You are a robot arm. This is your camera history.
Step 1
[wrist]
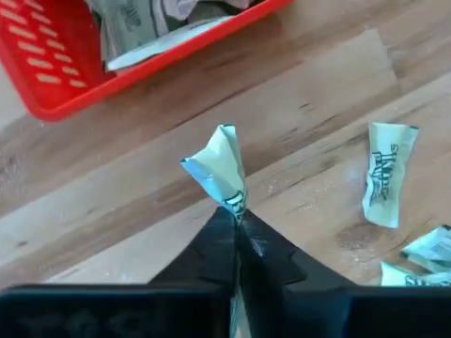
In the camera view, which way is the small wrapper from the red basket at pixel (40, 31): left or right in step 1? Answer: Right
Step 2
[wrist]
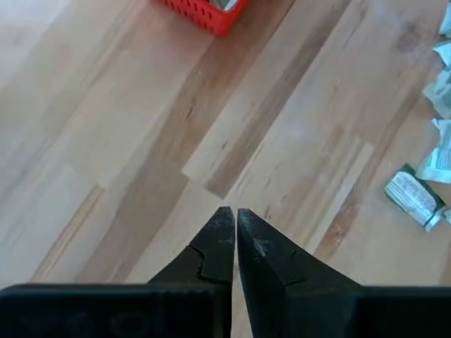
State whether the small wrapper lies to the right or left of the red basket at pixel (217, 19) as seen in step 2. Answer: Right
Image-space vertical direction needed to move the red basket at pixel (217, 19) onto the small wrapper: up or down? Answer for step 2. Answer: Down
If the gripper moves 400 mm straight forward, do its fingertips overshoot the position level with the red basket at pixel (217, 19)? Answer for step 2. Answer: Yes
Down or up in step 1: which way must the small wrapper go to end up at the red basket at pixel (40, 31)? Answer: Up
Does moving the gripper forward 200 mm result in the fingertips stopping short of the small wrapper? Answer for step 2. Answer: No
